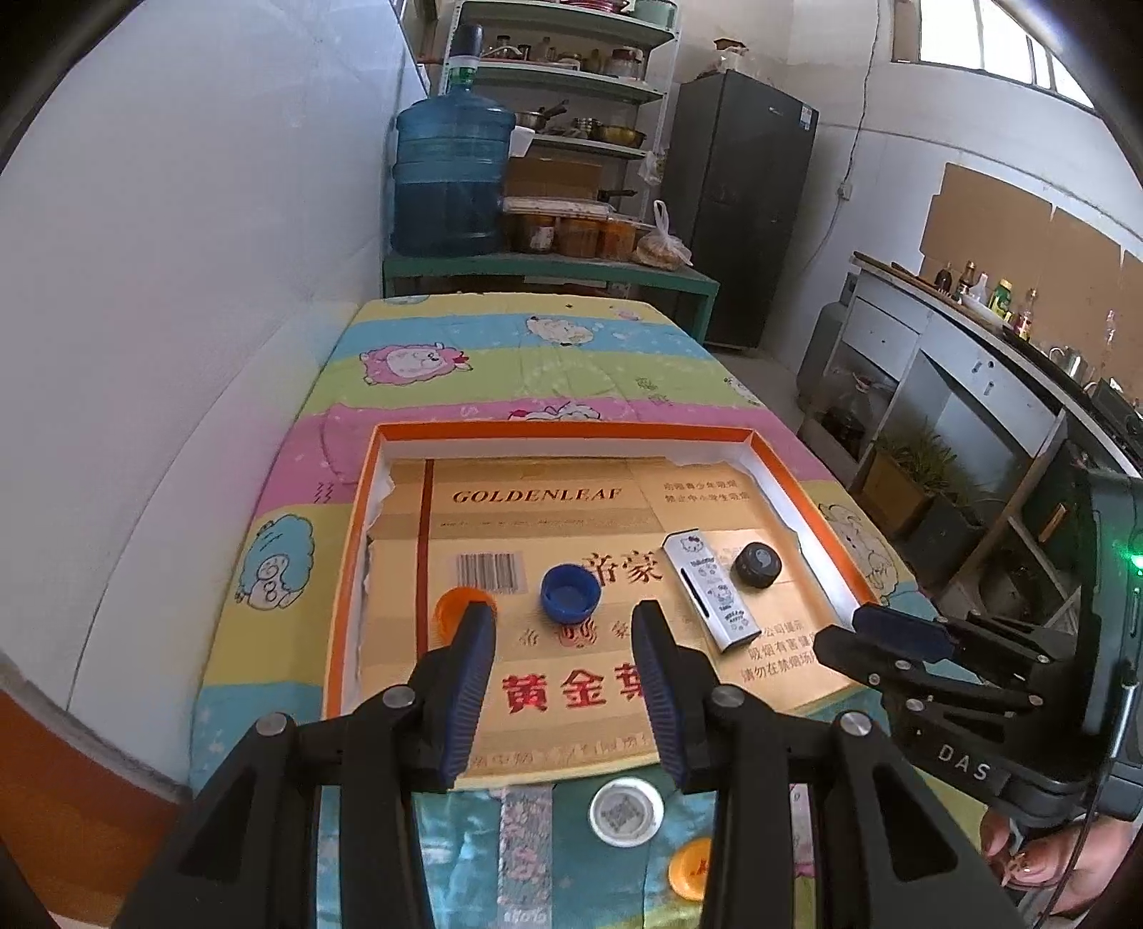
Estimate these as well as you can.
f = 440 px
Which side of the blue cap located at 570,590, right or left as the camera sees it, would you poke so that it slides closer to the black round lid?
left

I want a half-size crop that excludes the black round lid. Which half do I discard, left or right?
right

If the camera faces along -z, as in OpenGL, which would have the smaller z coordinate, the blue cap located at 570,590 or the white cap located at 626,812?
the blue cap

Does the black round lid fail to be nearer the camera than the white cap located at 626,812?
yes

